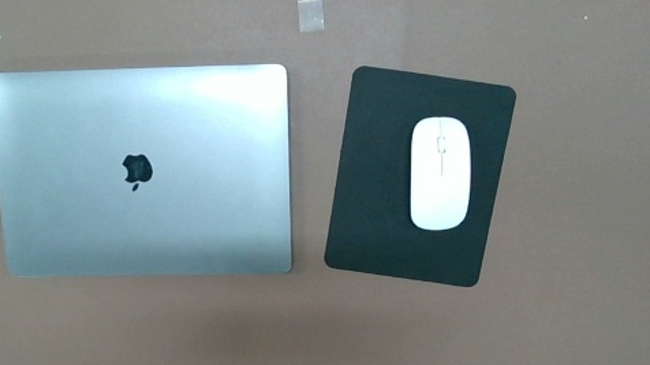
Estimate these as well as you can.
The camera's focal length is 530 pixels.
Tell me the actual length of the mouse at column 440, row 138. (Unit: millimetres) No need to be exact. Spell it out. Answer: one hundred eleven millimetres
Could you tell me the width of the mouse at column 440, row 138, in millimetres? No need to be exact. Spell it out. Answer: fifty-nine millimetres
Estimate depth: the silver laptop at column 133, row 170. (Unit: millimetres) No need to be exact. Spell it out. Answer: five hundred thirty-six millimetres
